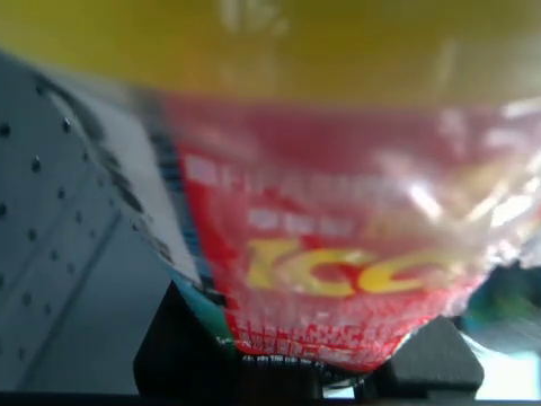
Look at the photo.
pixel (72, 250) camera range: 20.2 centimeters
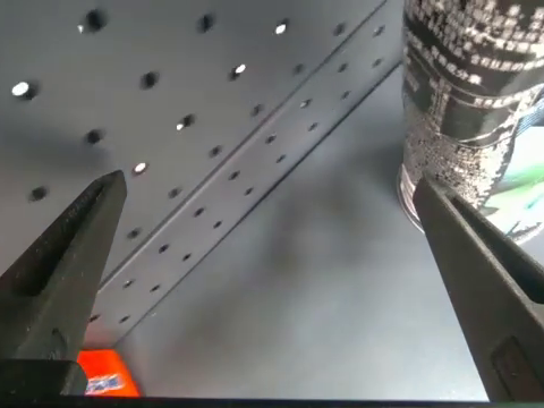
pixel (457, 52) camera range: 8.4 centimeters
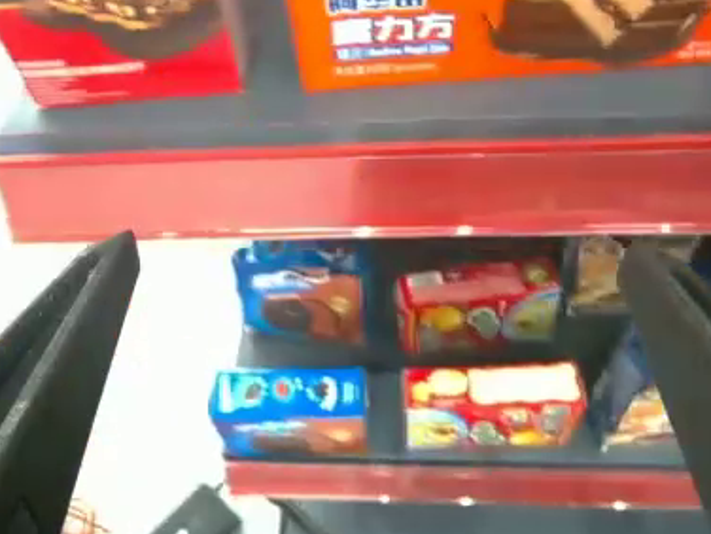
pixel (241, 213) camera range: 27.2 centimeters
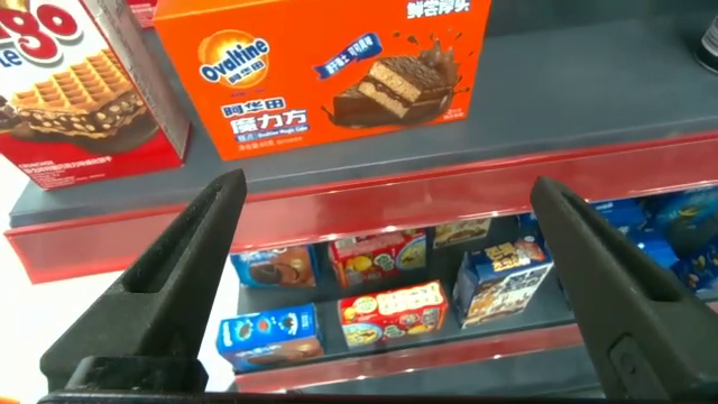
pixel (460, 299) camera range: 53.7 centimeters
